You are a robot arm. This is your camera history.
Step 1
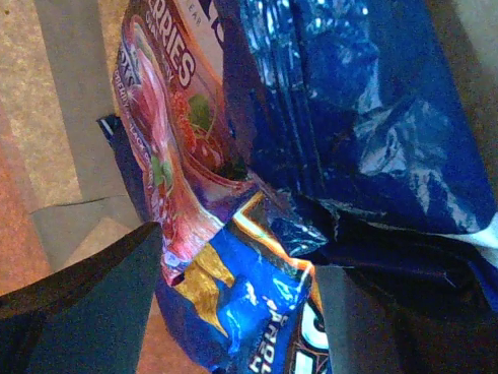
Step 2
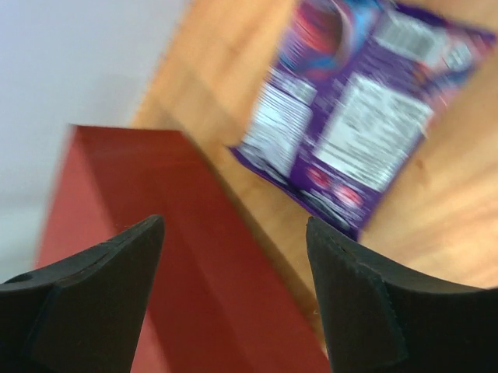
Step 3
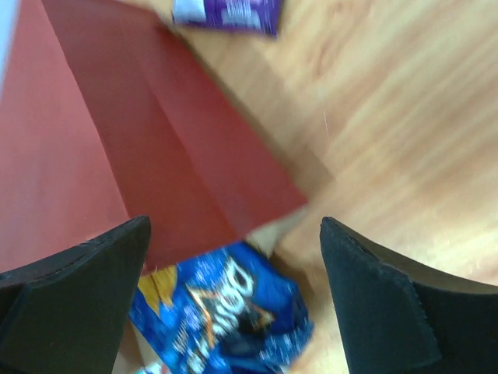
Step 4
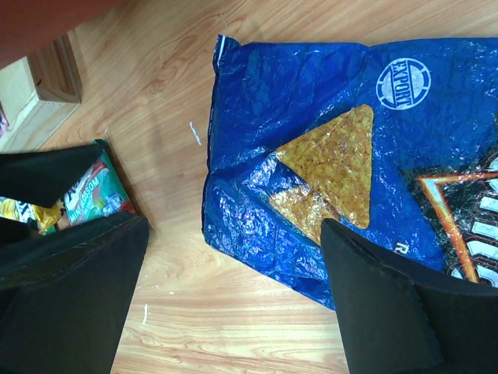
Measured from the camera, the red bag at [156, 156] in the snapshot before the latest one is 18.2 centimeters away.
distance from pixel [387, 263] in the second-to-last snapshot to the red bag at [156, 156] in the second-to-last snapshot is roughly 14.0 centimeters
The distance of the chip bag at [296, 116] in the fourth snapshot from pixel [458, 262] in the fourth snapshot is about 12.9 centimeters.
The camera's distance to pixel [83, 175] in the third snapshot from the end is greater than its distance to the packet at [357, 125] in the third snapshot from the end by 3.8 centimeters.
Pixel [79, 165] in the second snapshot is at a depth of 24.1 centimeters.
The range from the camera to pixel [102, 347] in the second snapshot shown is 8.5 centimeters.
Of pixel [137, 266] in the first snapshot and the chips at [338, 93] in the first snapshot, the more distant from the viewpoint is pixel [137, 266] in the first snapshot.
